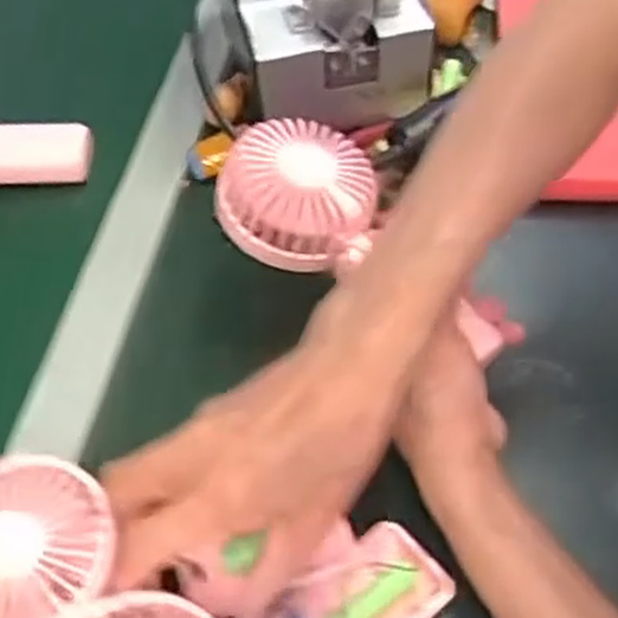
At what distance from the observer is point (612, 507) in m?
0.46

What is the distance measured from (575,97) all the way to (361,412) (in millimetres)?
169

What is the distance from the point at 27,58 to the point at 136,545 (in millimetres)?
642

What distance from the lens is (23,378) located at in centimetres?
76.4

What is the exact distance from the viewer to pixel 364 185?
0.49 meters

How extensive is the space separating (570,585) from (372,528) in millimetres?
97

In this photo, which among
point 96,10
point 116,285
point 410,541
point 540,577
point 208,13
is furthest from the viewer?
point 96,10

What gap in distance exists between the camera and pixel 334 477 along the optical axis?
1.258 ft

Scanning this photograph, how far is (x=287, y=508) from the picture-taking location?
0.38 meters

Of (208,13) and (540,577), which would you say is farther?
(208,13)

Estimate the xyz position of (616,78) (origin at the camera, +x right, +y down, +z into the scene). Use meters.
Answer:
(0.136, -0.102, 0.389)

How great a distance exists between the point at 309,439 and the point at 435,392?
0.245 ft

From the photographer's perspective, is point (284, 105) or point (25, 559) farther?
point (284, 105)

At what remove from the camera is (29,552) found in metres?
0.40

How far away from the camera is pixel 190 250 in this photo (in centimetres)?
56.3

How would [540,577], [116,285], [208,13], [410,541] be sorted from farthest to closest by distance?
[208,13]
[116,285]
[410,541]
[540,577]

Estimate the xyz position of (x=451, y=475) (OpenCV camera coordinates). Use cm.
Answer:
(6.6, 7.7, 41.4)

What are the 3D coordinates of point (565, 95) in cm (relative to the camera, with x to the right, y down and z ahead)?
(11.4, -9.5, 39.0)

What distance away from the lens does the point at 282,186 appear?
1.565ft

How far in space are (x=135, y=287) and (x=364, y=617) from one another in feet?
0.83

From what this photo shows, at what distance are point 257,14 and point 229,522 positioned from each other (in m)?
0.35

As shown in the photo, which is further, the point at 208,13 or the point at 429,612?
the point at 208,13

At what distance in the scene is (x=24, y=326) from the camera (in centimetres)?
75.1
